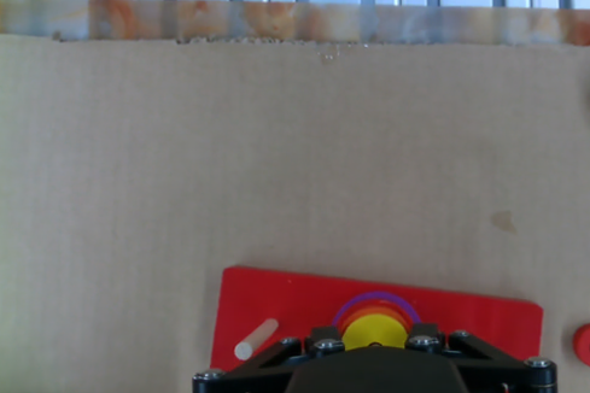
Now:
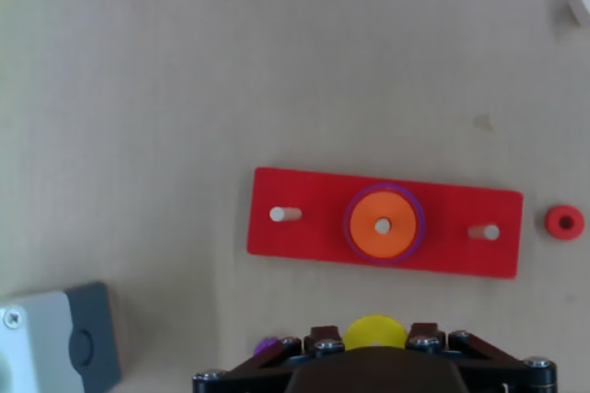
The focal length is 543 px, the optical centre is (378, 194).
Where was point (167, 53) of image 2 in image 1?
[130, 125]
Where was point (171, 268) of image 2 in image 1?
[123, 383]
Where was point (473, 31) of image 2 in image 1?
[492, 113]
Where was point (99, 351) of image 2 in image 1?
out of view
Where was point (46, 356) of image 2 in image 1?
out of view
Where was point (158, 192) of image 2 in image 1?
[111, 290]
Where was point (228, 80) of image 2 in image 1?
[201, 159]
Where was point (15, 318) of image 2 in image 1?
out of view
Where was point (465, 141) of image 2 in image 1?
[479, 242]
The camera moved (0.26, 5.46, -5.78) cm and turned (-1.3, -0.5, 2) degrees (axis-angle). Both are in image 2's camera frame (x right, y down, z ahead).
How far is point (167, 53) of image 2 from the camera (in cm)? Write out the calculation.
In image 1: (130, 125)
Lens distortion: small
Without the rotation = (130, 125) rotated by (1.3, 0.5, -2) degrees = (133, 121)
Disparity in y = 121 - 53 = 68 px
Pixels from centre = 121 - 194 = -73 px
Depth = (focal length * move down - pixels from centre * move ahead) / disparity = (543 * 5.46 - (-73) * (-5.78)) / 68 = (2964.78 - 421.94) / 68 = 2542.84 / 68 = 37.4 cm
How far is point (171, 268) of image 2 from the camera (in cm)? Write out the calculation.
In image 1: (123, 383)
Lens distortion: small
Without the rotation = (123, 383) rotated by (1.3, 0.5, -2) degrees = (137, 377)
Disparity in y = 377 - 268 = 109 px
Pixels from centre = 377 - 194 = 183 px
Depth = (focal length * move down - pixels from centre * move ahead) / disparity = (543 * 5.46 - 183 * (-5.78)) / 109 = (2964.78 - (-1057.74)) / 109 = 4022.52 / 109 = 36.9 cm
